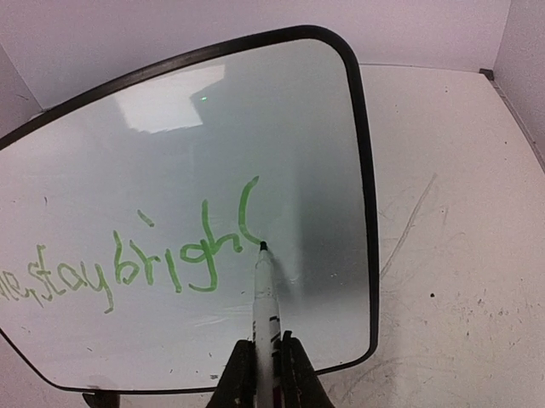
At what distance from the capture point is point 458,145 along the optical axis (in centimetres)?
30.9

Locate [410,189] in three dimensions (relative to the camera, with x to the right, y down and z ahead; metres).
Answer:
(0.152, -0.019, 0.285)

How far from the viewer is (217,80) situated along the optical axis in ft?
0.34

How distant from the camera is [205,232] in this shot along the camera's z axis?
132 mm

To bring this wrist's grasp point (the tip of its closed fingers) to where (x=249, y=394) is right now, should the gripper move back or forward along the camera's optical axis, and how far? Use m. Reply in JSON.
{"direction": "back", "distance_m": 0.024}

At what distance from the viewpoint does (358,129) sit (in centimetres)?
11.5

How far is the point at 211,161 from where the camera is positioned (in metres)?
0.12

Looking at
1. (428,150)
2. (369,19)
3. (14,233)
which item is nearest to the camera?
(14,233)

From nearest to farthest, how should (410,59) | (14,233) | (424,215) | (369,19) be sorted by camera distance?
(14,233), (424,215), (369,19), (410,59)

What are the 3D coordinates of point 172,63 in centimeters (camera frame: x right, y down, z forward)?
(-3.6, -5.6, 10.0)

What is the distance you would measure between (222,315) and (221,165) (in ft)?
0.28

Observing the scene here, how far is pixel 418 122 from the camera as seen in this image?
34.2 centimetres

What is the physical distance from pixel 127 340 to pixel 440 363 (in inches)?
9.25

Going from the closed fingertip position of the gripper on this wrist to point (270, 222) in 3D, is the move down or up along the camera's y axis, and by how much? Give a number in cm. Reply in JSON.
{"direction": "up", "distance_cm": 4.5}

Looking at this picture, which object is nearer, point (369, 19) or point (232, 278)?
point (232, 278)

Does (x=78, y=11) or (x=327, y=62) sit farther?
(x=78, y=11)

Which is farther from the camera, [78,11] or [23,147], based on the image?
[78,11]

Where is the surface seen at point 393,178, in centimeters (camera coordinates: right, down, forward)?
(13.9, -3.2, 29.8)

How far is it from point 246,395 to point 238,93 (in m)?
0.10

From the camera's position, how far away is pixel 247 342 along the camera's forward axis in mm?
88

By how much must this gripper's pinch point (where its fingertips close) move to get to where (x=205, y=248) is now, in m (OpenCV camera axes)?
(-0.031, -0.032, 0.041)

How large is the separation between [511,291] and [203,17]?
0.61 metres

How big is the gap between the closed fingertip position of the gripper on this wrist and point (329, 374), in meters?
0.14

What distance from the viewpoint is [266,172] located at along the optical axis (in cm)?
12.1

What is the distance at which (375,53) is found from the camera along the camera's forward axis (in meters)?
0.46

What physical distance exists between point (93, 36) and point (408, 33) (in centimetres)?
63.9
